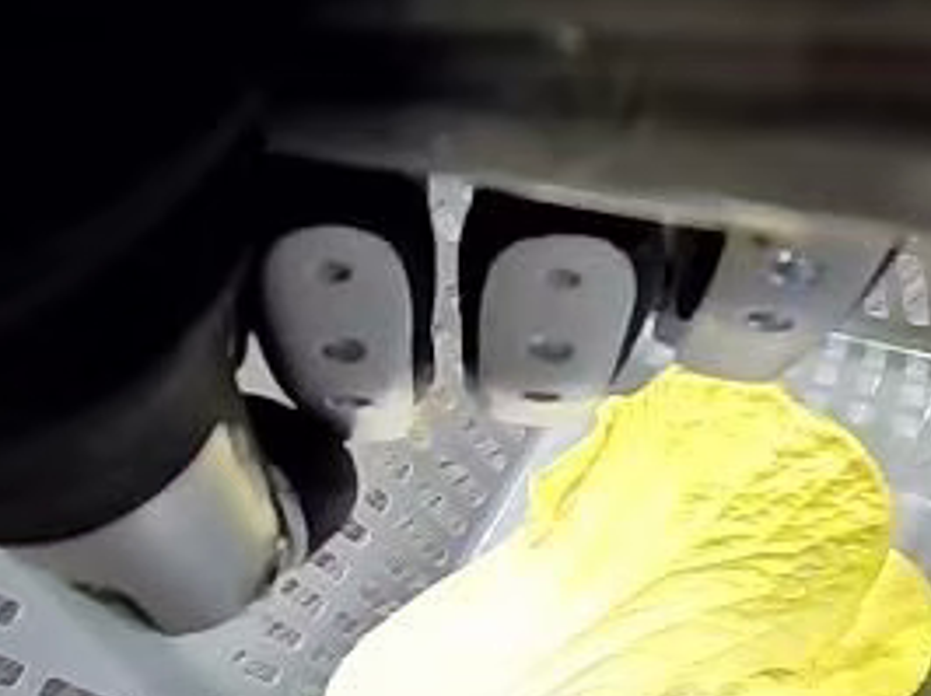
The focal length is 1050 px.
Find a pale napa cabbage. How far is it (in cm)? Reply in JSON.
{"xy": [701, 575], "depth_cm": 28.2}
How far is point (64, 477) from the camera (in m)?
0.07
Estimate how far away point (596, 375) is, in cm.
10.6
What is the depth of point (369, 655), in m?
0.32
